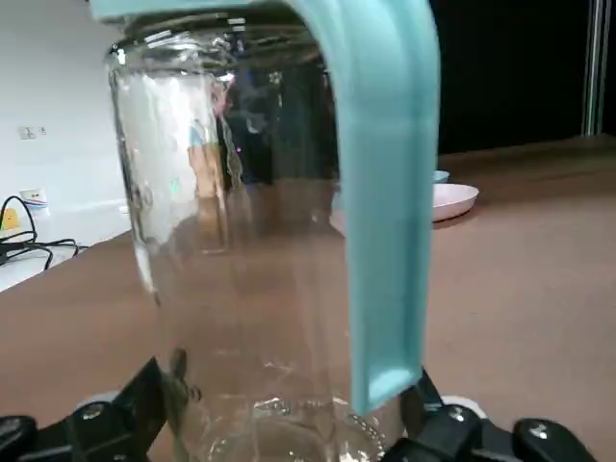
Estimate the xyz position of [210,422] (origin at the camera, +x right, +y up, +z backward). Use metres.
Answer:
(-0.032, -0.061, -0.121)

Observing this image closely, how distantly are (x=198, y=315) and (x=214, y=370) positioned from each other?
0.02m

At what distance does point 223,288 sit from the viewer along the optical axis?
112mm

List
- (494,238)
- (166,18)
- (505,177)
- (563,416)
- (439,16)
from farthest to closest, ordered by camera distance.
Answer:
(439,16) → (505,177) → (494,238) → (563,416) → (166,18)

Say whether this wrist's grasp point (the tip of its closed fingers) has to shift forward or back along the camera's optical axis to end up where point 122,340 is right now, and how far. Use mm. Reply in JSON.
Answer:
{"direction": "forward", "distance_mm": 114}

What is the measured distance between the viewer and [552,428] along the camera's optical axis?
8.9 cm

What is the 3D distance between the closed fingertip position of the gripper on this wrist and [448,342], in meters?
0.10

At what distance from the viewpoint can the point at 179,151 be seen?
0.333ft

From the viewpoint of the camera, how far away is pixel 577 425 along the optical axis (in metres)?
0.14

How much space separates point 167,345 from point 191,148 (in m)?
0.07

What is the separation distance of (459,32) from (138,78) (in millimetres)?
1238

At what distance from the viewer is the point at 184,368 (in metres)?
0.12

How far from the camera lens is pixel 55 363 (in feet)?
0.82

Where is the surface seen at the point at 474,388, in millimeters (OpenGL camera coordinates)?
(77, -71, -174)

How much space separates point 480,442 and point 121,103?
4.99 inches

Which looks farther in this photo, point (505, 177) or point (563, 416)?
point (505, 177)

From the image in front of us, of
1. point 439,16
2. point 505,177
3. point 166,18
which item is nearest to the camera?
point 166,18

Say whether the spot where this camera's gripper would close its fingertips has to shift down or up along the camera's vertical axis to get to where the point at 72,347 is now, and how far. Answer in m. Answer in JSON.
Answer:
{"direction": "down", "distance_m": 0.030}

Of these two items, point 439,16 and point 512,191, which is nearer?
point 512,191

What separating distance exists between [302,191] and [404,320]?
4.6 cm

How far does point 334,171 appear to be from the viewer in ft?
0.36

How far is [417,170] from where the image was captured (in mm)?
83

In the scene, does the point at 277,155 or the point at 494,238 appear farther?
the point at 494,238

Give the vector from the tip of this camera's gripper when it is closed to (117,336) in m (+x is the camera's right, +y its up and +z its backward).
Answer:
(-0.135, -0.024, -0.120)

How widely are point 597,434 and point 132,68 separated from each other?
7.80 inches

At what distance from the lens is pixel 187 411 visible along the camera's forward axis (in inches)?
4.79

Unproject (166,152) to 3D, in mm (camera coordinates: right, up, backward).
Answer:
(-39, 23, -102)
